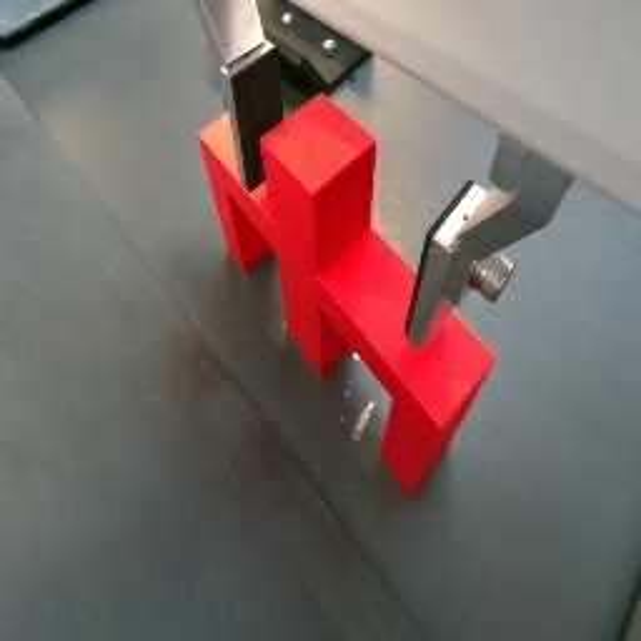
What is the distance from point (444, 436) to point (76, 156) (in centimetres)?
30.7

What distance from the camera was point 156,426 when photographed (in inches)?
6.11

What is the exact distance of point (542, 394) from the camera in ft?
0.658

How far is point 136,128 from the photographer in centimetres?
30.9

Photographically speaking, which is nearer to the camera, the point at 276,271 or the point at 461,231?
the point at 461,231

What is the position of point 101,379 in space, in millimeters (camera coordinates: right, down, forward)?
(-86, 18, 158)

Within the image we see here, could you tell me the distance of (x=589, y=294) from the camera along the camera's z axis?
22.3cm

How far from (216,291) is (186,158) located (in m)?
0.100

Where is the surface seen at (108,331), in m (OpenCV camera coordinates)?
(-0.094, 0.004, 0.179)

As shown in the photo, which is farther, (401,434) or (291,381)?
(291,381)

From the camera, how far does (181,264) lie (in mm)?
250

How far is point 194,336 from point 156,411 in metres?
0.051

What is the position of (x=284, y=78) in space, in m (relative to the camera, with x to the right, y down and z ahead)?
(-0.024, -0.150, 0.323)

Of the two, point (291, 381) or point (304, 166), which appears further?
point (291, 381)

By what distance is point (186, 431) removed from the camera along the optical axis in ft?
0.529

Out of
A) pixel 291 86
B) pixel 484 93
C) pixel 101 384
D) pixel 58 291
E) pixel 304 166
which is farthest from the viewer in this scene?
pixel 291 86

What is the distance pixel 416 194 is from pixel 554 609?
0.616ft

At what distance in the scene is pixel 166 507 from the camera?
0.438 ft

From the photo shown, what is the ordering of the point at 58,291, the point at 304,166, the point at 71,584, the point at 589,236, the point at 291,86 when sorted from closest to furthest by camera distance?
the point at 71,584, the point at 304,166, the point at 58,291, the point at 589,236, the point at 291,86

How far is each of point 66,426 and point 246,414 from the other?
0.073 metres

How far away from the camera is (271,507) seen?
0.511 feet

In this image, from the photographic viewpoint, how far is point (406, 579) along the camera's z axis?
170mm

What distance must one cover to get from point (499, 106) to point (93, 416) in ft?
0.483
